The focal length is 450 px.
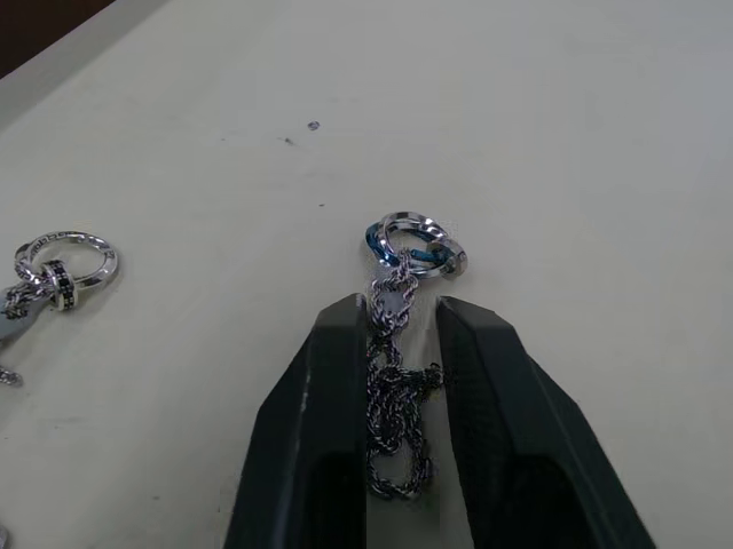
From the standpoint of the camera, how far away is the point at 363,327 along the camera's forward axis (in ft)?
0.285

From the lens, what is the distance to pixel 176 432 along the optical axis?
0.267ft

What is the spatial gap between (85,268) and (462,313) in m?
0.083

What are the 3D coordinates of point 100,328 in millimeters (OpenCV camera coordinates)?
(-55, 11, 93)

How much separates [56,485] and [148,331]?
3.1cm

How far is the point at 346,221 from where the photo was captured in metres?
0.114

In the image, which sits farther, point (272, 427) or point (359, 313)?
point (359, 313)

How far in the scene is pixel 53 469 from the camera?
0.079 m

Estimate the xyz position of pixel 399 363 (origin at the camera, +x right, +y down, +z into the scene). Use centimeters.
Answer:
(0.8, 1.9, 9.9)

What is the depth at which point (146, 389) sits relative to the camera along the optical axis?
8.6 cm

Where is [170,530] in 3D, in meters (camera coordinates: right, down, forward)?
(-0.032, 0.042, 0.072)

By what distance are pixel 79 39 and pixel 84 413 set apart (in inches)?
5.56

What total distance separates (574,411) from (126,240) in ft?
0.328

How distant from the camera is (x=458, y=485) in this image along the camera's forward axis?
8.1 centimetres

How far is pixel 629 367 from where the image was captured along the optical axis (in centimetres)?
9.1

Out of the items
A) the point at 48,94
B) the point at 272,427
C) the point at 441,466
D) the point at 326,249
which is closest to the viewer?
the point at 272,427

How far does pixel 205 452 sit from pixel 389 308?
4.8 cm

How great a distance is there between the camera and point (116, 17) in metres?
0.166

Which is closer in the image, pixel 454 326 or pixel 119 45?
pixel 454 326

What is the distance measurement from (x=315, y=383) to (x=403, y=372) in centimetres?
3.4

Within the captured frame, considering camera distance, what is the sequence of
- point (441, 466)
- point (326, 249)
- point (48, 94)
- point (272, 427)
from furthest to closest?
point (48, 94) → point (326, 249) → point (441, 466) → point (272, 427)

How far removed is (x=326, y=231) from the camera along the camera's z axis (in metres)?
0.111

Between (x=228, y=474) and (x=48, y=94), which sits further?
(x=48, y=94)
